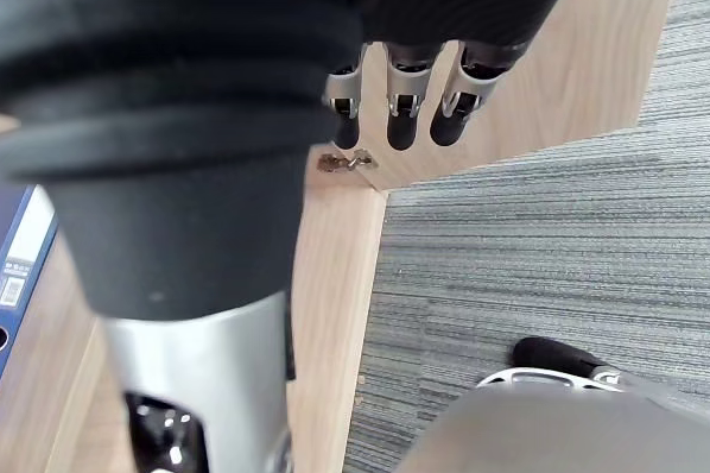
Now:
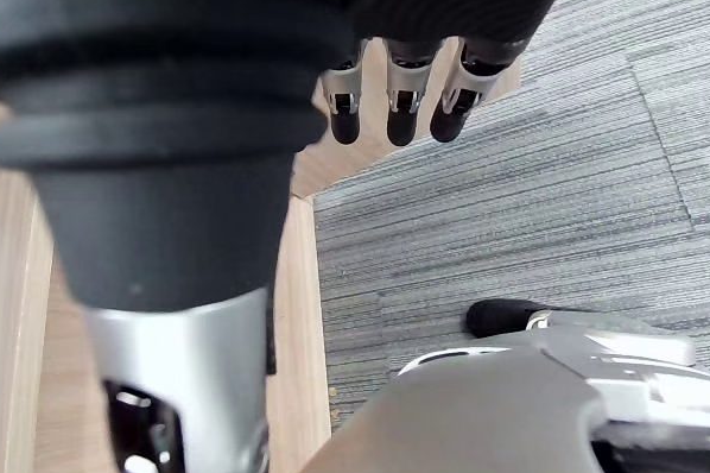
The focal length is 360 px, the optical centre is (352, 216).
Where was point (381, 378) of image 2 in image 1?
[410, 382]
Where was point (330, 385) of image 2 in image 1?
[360, 373]
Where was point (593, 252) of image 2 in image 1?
[675, 322]
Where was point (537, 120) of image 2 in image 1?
[647, 165]
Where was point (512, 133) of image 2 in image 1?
[615, 173]
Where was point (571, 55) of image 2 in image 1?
[704, 103]
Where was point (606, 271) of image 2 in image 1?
[684, 346]
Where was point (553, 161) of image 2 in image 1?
[655, 212]
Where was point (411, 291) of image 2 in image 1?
[462, 308]
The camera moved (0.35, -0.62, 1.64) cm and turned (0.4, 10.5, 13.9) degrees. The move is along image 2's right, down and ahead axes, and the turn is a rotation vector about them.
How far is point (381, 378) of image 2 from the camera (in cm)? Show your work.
Match in image 1: (410, 382)
Lens distortion: small
Without the rotation = (410, 382) rotated by (-0.4, -10.5, -13.9) degrees = (382, 371)
Parallax in y = 371 - 378 = -7 px, too small to triangulate
Depth by eye ~ 63.0 cm
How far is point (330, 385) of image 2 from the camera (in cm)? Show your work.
Match in image 1: (360, 373)
Lens distortion: small
Without the rotation = (360, 373) rotated by (-0.4, -10.5, -13.9) degrees = (332, 378)
Parallax in y = 378 - 385 = -7 px, too small to triangulate
Depth by eye ~ 66.2 cm
